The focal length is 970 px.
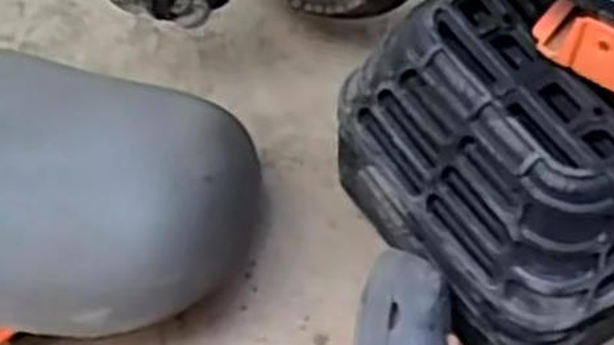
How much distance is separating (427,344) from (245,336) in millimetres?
179

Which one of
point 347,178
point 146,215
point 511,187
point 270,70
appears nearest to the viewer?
point 511,187

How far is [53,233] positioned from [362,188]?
9.85 inches

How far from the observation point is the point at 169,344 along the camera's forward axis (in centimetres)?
78.6

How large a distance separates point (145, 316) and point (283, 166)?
233 millimetres

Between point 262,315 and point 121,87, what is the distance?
22.1cm

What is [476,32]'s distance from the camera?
2.144 feet

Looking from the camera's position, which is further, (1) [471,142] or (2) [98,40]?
(2) [98,40]

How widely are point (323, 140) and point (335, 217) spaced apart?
7.9 cm

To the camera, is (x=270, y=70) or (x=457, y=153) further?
(x=270, y=70)

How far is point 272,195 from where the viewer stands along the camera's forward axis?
0.856m

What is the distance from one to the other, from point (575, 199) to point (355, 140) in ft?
0.642

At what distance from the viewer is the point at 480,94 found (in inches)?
24.73

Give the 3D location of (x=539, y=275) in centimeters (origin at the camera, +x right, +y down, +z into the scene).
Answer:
(15.2, 6.8, 63.5)

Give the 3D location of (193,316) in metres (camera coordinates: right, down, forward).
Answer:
(-0.094, 0.119, 0.795)

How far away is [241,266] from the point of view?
0.800 metres

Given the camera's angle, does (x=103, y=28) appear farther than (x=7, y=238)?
Yes

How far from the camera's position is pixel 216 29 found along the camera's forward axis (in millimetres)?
960

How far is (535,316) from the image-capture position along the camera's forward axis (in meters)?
0.651

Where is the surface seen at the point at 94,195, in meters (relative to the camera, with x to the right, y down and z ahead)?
(-0.150, 0.016, 0.680)

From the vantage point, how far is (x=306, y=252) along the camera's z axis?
2.712 feet

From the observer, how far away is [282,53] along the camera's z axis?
3.079 feet

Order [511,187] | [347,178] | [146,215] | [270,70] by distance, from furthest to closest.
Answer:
[270,70] → [347,178] → [146,215] → [511,187]
